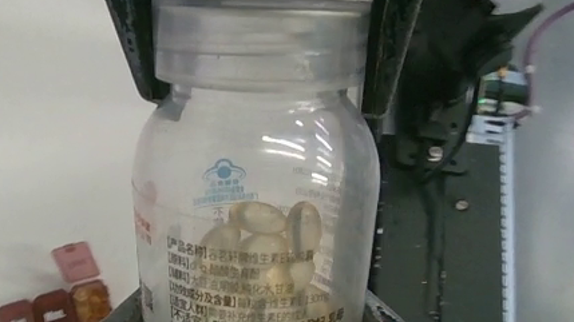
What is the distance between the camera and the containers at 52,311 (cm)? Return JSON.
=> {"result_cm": 40.9}
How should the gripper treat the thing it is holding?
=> Keep it upright with a steady, moderate grip and move it slowly so it doesn't slip or get crushed.
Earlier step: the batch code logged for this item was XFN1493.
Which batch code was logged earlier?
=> The batch code logged earlier was XFN1493.
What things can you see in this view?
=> There is a clear bottle with softgel capsules inside, black gripper jaws, some small reddish items on a white surface, and dark equipment with a circuit board.
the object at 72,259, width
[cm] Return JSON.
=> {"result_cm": 2.8}
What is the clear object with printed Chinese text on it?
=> A bottle of softgel capsules
